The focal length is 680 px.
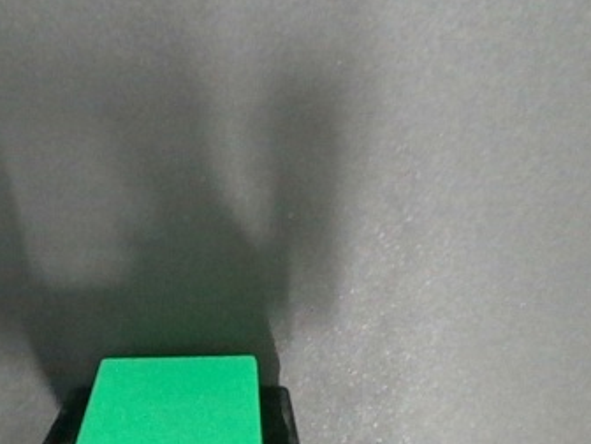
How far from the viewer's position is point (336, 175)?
14.6 centimetres

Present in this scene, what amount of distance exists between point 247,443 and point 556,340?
82 millimetres

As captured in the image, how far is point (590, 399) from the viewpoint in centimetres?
17.4

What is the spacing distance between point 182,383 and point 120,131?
0.05 metres

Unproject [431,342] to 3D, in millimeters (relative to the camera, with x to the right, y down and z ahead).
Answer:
(31, 28, 163)

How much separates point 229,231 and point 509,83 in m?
0.07

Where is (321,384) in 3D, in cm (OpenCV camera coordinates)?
(0.6, 3.8, 16.4)

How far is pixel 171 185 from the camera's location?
14.3 centimetres

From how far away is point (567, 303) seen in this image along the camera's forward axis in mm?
164

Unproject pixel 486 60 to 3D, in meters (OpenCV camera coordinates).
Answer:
(0.038, -0.033, 0.141)

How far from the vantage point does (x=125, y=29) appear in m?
0.13

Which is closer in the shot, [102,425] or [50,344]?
[102,425]

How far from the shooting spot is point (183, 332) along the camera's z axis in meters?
0.15

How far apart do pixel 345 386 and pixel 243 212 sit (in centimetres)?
5.0

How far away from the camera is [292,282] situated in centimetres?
15.4

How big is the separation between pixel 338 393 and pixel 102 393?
57 millimetres

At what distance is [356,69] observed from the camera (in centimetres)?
13.9

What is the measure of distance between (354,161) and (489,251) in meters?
0.04

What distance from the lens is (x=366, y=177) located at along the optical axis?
14.7 centimetres

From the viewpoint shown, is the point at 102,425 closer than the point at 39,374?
Yes
